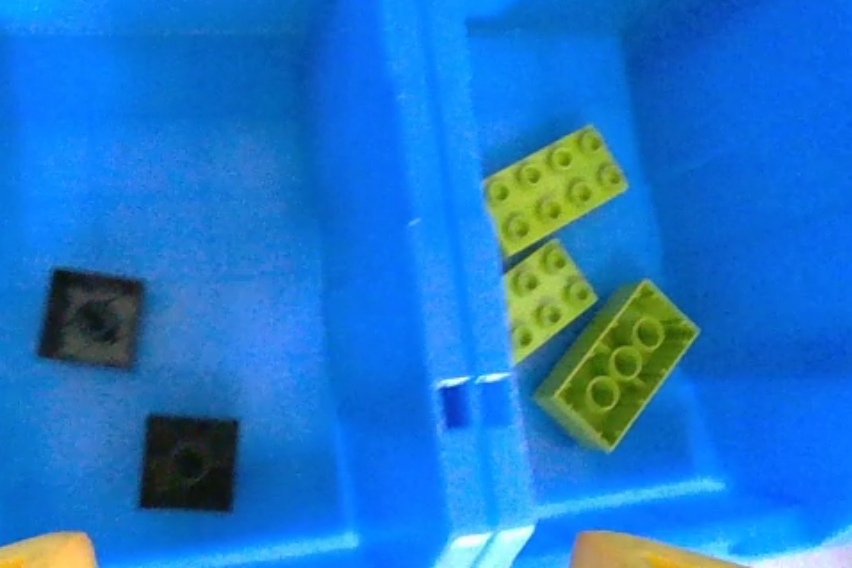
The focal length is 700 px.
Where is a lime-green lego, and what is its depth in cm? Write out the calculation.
Pixel: (596, 392)
Endpoints: (567, 430), (667, 300)
Apparent size = sqrt((667 - 567)**2 + (430 - 300)**2) = 164 px
True size ~ 6.6 cm
Depth = focal length * true size / apparent size = 700 * 6.6 / 164 = 28.2 cm
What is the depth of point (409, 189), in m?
0.175
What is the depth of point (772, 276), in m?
0.255
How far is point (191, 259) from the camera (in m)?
0.269
